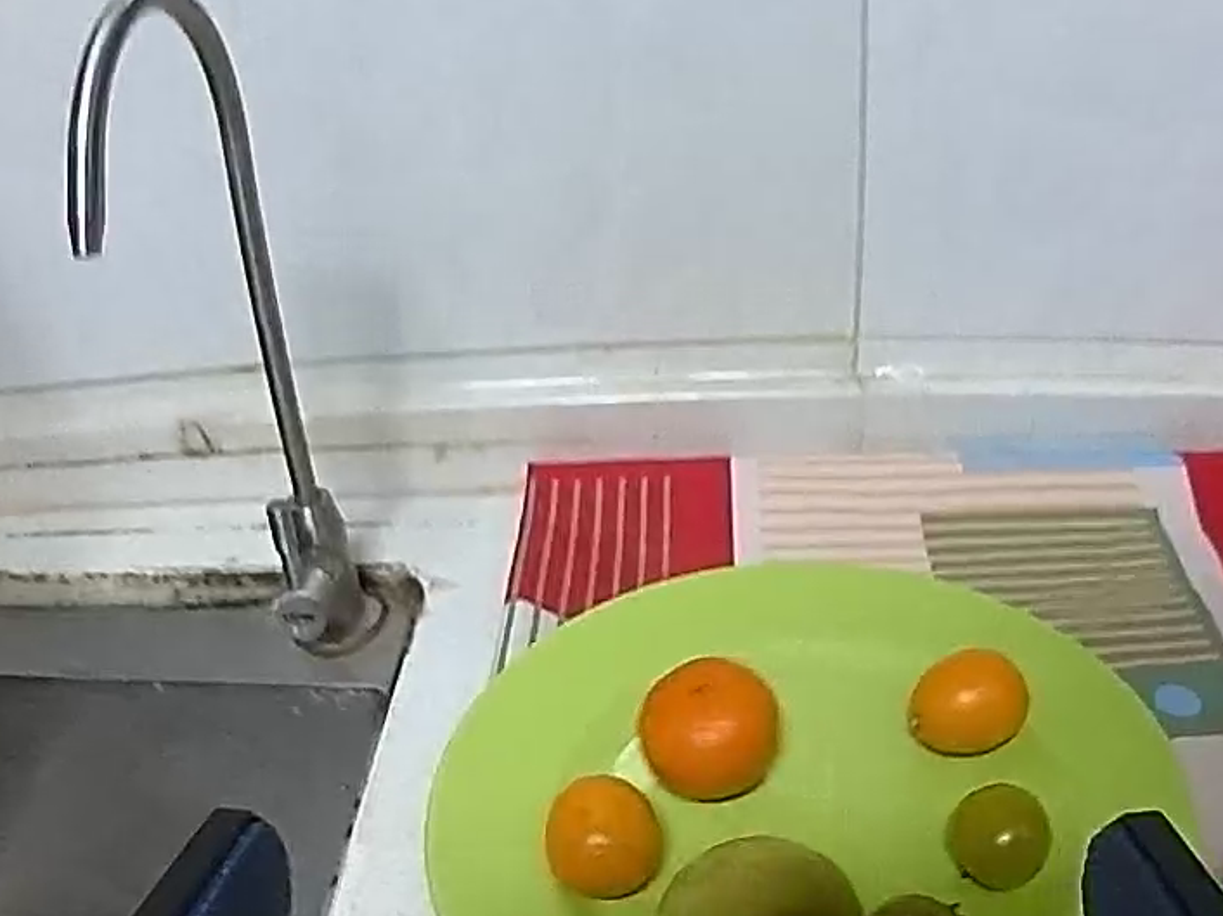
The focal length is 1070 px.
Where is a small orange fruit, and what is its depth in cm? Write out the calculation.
Location: (972, 700)
Endpoints: (912, 732), (1022, 677)
Size in pixels = √((1022 − 912)² + (732 − 677)²) = 123 px
Real size ≈ 3.8 cm
Depth = focal length × real size / size in pixels = 1070 × 3.8 / 123 = 33.1 cm
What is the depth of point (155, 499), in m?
0.478
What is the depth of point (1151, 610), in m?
0.386
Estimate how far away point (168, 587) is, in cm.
44.1
